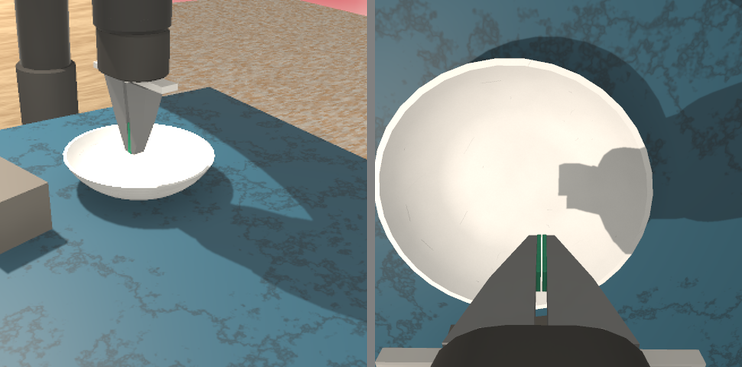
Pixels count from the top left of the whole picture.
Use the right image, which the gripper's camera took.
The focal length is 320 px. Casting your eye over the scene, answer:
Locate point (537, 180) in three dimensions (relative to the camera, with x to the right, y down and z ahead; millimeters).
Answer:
(-13, -2, 199)

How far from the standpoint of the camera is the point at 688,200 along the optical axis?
21.6 cm

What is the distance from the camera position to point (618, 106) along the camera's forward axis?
0.155m

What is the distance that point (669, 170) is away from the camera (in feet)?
0.678

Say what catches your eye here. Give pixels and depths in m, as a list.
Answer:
- bowl (510, 174): 0.196 m

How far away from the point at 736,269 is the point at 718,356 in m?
0.090

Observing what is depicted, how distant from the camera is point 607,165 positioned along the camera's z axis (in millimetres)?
188

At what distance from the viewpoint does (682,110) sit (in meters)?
0.192

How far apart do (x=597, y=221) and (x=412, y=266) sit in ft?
0.374

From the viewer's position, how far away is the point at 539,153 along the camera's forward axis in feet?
0.632

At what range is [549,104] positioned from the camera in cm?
17.3

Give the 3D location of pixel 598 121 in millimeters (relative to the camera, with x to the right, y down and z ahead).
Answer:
(21, -33, 171)

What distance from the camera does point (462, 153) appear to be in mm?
189

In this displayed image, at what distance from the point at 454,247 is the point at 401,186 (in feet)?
0.172

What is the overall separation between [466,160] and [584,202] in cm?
7.8
